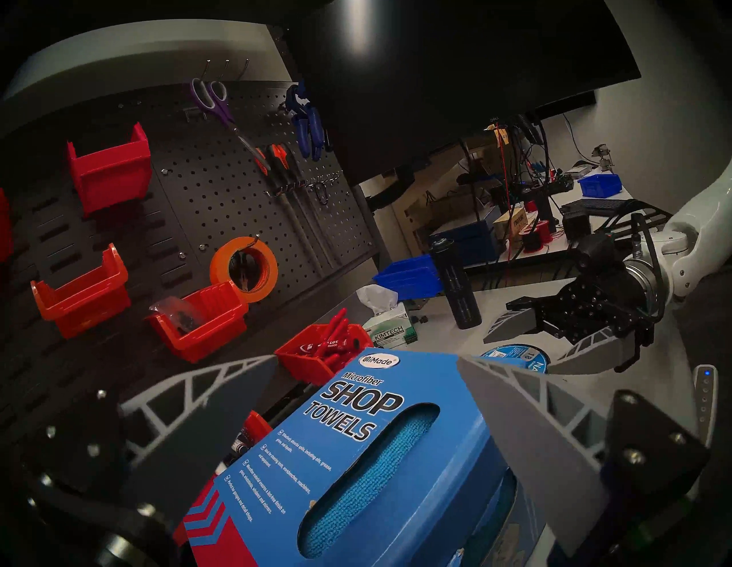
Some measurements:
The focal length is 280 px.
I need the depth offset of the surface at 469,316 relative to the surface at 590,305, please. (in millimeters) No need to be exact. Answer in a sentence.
Relative to the surface at 590,305, the surface at 469,316 is further back by 351 millimetres.
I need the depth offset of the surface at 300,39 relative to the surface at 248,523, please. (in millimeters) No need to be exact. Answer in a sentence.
Relative to the surface at 248,523, the surface at 300,39 is further back by 344 millimetres.
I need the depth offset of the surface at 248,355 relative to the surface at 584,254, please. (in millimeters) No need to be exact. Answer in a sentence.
Relative to the surface at 584,254, the surface at 248,355 is further back by 259 millimetres.
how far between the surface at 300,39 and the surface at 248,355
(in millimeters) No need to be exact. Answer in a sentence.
The distance of the surface at 300,39 from the surface at 248,355 is about 639 millimetres.
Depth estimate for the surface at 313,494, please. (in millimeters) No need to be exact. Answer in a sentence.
Measured from the camera, the surface at 313,494 is 154 millimetres away.
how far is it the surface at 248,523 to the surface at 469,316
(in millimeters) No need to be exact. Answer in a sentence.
The surface at 469,316 lies at a distance from the surface at 248,523 of about 554 millimetres.
